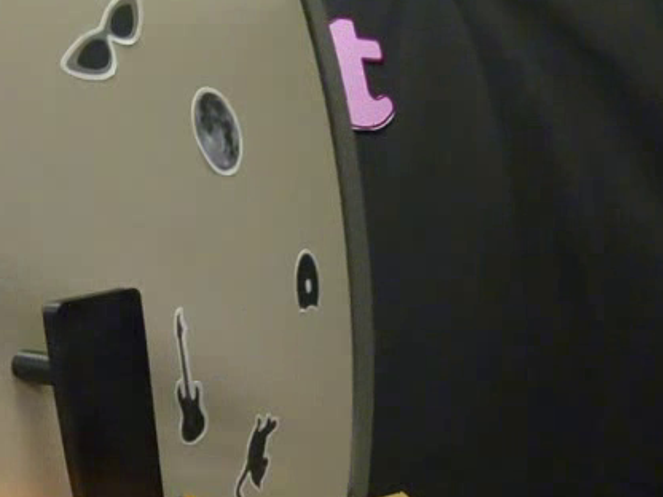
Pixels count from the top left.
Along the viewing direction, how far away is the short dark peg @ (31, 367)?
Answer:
approximately 4.5 inches
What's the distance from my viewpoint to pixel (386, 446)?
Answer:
approximately 36.0 inches
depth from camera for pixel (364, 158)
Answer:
approximately 35.1 inches
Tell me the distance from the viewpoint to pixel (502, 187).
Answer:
approximately 37.5 inches
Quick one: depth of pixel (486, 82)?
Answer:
approximately 38.2 inches
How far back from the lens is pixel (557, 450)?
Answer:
approximately 36.1 inches
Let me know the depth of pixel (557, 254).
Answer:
approximately 36.5 inches
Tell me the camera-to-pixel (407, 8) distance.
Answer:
approximately 36.2 inches
